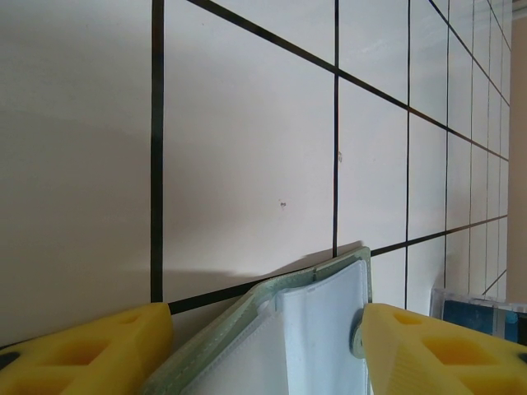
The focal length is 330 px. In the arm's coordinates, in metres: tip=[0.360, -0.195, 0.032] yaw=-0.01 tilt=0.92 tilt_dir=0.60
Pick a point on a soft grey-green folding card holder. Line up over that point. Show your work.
Soft grey-green folding card holder: pixel (281, 341)
Going straight down, the gripper lands at: (225, 304)
Offset right in the picture ≈ 0.026 m
Offset up in the picture ≈ -0.020 m
Picture right, in the arm's axes = (cos(yaw), sin(yaw)) = (cos(-0.01), sin(-0.01)) = (1.000, -0.010)
Picture up, in the arm's axes = (-sin(yaw), cos(yaw)) = (0.010, 1.000)
Move = offset right × picture right + offset up × picture up = 0.026 × (1.000, -0.010) + (-0.020) × (0.010, 1.000) = (0.026, -0.020) m
Target = tip + move = (0.360, -0.195) + (0.026, -0.020) = (0.386, -0.215) m
Length of the move = √(0.026² + (-0.020)²) = 0.033 m
Lined up before the move (within 0.02 m)? 0.033 ≥ 0.02, so no
